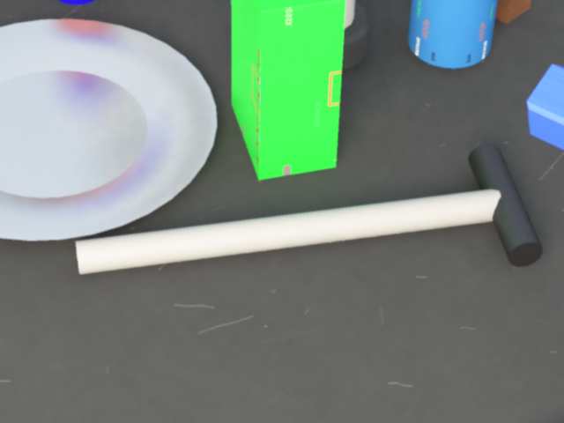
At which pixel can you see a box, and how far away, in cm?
(287, 82), 116.4 cm

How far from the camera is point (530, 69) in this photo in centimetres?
133.3

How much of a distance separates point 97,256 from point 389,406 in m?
0.242

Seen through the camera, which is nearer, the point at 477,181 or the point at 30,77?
the point at 477,181

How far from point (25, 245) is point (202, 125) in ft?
0.589

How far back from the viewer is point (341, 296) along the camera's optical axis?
45.03 inches

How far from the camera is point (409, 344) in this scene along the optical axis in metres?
1.113

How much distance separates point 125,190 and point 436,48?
30.1 cm

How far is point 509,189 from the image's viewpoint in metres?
1.190

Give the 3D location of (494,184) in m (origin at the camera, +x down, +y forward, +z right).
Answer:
(-0.021, 1.195, 0.164)

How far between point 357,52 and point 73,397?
0.416 metres

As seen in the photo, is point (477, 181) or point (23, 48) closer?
point (477, 181)

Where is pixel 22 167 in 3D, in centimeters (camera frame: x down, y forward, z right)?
(-3.5, 122.8, -20.6)

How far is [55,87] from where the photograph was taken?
1.298 m

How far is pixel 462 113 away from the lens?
129.1 cm

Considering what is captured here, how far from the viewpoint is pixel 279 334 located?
1.117 metres

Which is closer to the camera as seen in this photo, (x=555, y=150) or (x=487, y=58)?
(x=555, y=150)

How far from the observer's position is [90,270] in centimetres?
114.3
